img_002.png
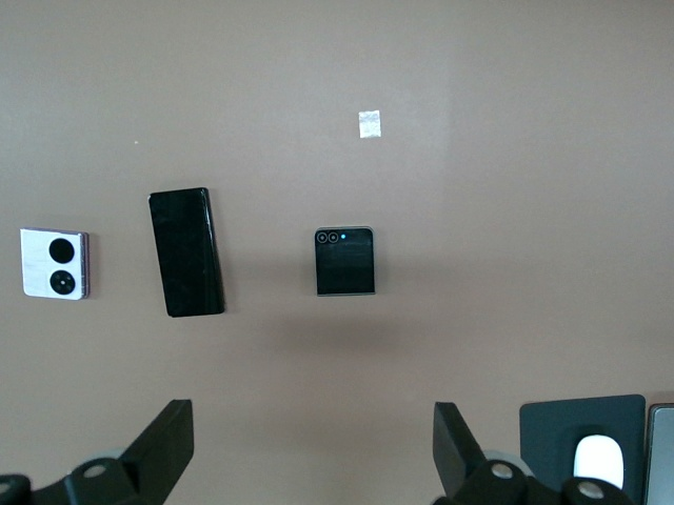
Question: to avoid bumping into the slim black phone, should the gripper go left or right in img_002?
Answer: right

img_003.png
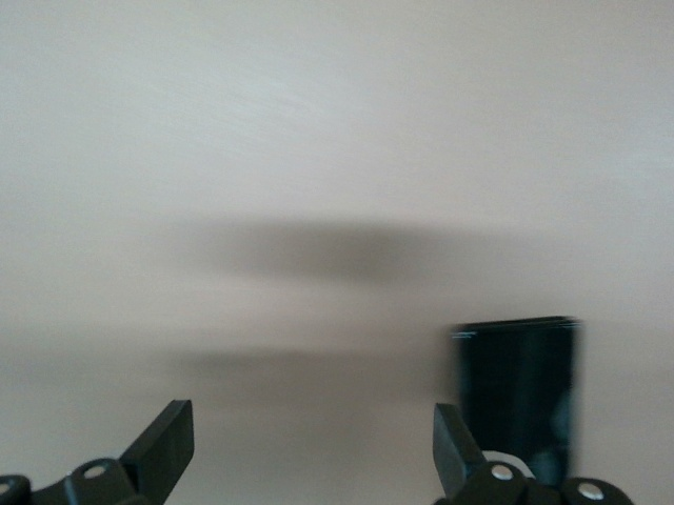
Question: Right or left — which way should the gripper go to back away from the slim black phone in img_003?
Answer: left

